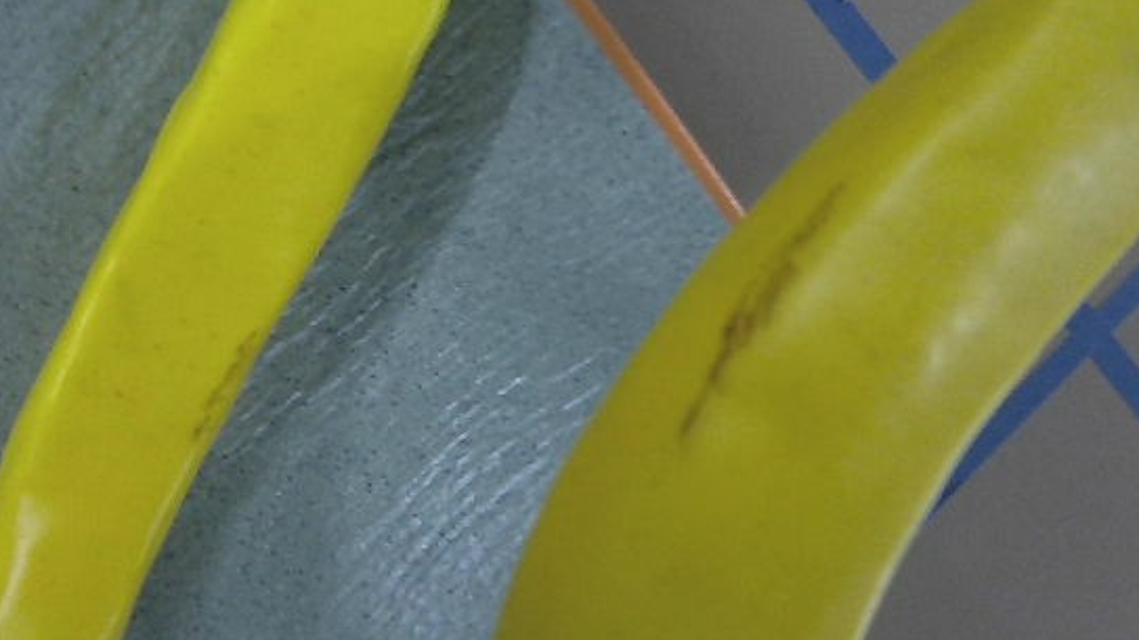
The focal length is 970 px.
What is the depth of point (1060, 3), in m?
0.127
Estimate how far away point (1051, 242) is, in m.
0.119
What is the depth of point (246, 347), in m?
0.187
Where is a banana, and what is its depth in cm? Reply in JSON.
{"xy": [271, 135], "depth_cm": 17.8}
